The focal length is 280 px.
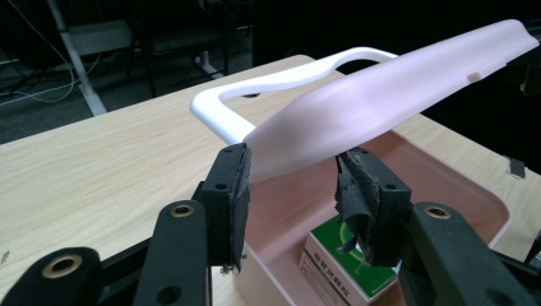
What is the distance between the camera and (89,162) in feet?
1.350

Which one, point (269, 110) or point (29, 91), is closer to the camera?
point (269, 110)

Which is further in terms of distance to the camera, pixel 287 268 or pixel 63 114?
pixel 63 114

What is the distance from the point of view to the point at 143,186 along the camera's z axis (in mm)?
385

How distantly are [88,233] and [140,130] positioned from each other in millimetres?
201

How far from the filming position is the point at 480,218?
10.51 inches

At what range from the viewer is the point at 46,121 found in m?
1.430

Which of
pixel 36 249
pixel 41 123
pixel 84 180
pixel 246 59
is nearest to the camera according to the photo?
pixel 36 249

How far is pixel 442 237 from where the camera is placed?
0.060 m

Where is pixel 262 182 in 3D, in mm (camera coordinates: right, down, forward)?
(-6, 28, 253)

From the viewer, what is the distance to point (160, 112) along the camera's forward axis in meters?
0.517

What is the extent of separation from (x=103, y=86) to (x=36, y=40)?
39.1cm

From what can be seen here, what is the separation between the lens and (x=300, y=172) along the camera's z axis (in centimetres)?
28.3

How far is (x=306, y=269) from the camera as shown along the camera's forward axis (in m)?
0.293

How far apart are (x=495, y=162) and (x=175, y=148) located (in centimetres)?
55.2

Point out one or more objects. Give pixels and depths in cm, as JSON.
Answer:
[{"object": "packet", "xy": [337, 270], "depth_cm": 24.3}]

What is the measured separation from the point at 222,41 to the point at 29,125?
1075mm

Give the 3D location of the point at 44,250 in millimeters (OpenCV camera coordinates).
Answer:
(-253, 111, 308)
